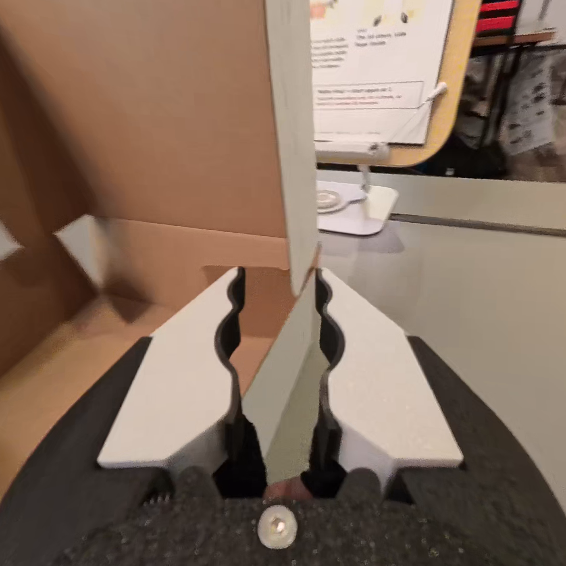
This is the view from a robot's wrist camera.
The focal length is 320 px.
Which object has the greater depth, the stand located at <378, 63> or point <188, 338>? The stand located at <378, 63>
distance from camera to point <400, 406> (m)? 0.071 m
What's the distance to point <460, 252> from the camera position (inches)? 17.0 in
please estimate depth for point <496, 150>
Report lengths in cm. 202.6 cm
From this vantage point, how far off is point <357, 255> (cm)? 45.3 cm
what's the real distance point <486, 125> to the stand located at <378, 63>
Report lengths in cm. 178.0 cm
